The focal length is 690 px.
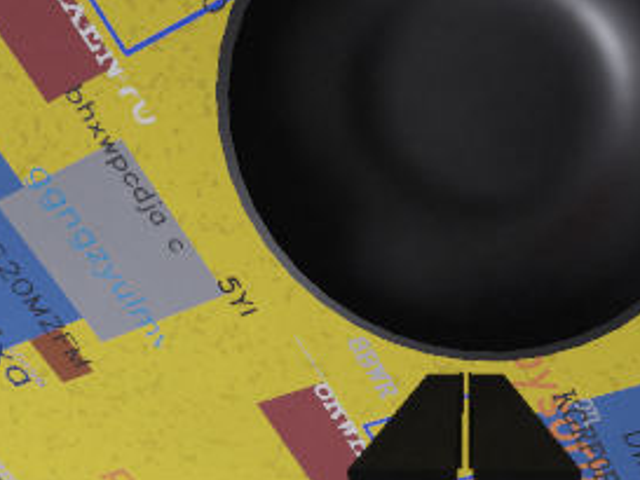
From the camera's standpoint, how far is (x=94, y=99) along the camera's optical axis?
0.734 ft

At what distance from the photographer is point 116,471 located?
0.983 ft

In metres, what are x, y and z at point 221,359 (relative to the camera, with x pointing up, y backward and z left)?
(-0.041, -0.255, 0.031)

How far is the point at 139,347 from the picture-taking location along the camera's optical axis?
0.265 metres

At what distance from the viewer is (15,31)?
8.76 inches

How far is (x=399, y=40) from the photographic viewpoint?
0.178m

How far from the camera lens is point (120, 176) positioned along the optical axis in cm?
23.3

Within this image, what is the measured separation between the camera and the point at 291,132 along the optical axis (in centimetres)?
18.6

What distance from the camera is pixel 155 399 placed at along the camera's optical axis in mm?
274

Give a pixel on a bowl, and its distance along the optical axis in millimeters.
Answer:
(479, 106), 178 millimeters
